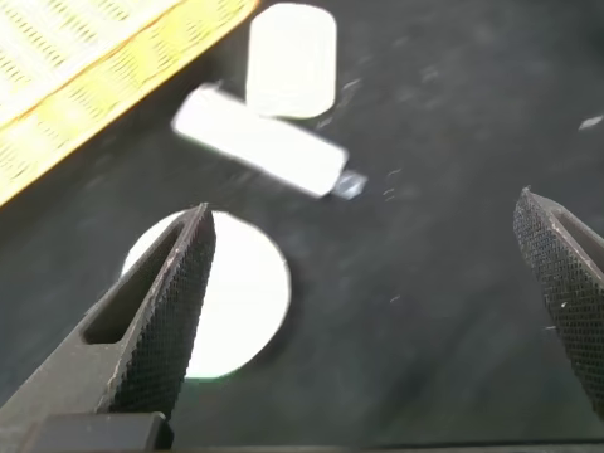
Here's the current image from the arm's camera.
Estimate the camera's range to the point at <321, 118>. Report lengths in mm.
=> 327 millimetres
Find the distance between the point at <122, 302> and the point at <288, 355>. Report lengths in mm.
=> 217 millimetres
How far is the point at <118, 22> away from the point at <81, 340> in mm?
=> 326 millimetres
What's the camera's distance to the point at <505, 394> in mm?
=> 286 millimetres
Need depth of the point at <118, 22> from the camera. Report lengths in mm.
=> 327 millimetres
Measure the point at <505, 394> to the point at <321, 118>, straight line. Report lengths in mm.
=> 251 millimetres
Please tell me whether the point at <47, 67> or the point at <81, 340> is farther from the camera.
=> the point at <47, 67>
